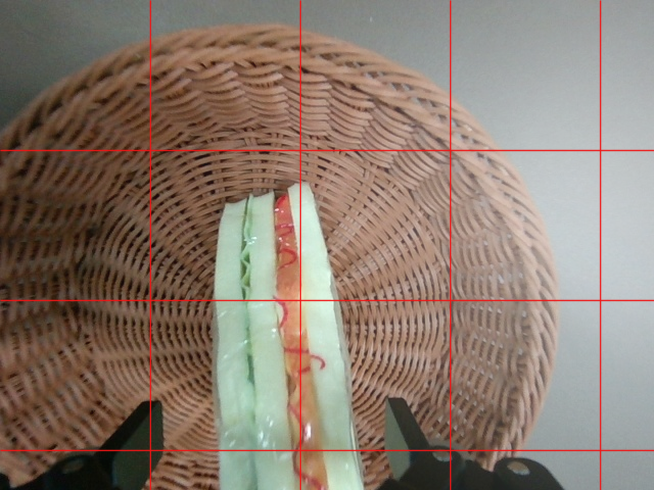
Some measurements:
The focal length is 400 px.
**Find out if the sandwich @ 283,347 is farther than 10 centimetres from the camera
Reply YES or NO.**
YES

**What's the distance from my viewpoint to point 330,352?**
15.4 centimetres

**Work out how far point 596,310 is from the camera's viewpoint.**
25.7 centimetres

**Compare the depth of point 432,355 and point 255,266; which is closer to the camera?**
point 255,266

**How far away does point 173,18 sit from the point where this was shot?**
20.6 centimetres

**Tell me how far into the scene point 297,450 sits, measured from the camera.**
14.1 centimetres

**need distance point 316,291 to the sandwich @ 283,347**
2.6 centimetres

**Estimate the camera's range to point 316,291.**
16.2 centimetres

